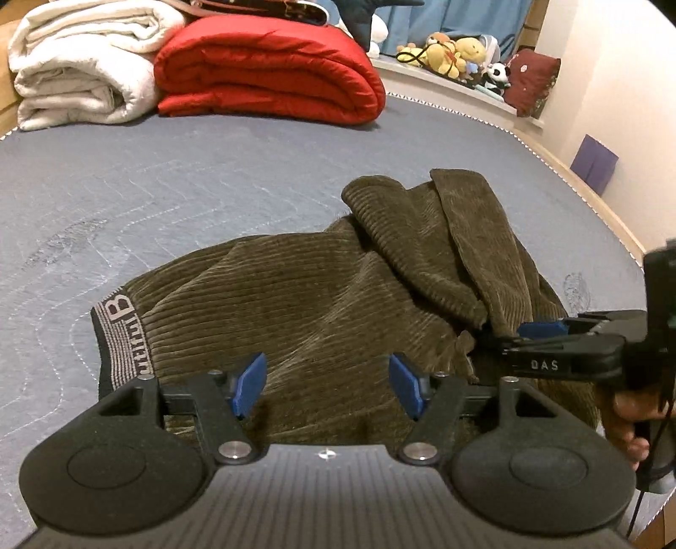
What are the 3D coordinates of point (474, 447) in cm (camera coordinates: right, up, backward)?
(3.2, -3.6, -5.8)

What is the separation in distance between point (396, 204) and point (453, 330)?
17.7 centimetres

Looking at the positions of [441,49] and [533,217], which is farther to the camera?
[441,49]

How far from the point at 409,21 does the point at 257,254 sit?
6.843 ft

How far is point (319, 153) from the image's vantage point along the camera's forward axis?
0.607m

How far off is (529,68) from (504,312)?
1705 millimetres

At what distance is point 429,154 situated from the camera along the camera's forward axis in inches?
28.86

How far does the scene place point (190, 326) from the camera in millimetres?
241

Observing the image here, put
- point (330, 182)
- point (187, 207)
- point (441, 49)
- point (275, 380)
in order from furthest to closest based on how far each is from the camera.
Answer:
point (441, 49) → point (330, 182) → point (187, 207) → point (275, 380)

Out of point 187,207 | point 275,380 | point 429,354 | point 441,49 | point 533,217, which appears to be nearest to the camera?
point 275,380

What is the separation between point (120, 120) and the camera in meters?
0.613

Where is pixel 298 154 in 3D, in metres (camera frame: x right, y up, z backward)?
(-0.062, 0.252, -0.586)

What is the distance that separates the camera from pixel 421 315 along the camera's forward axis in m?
0.319

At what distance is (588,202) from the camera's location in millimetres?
919

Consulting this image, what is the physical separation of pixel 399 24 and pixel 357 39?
116.3 cm

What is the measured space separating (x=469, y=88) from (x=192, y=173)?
1.441m

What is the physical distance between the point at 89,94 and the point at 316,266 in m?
0.858

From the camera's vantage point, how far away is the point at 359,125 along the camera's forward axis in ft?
2.604

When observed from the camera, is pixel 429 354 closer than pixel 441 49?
Yes

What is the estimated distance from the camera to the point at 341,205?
474 mm

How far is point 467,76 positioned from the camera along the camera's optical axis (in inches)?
51.74

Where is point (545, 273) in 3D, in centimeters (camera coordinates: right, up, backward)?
(37.9, 1.7, -46.6)
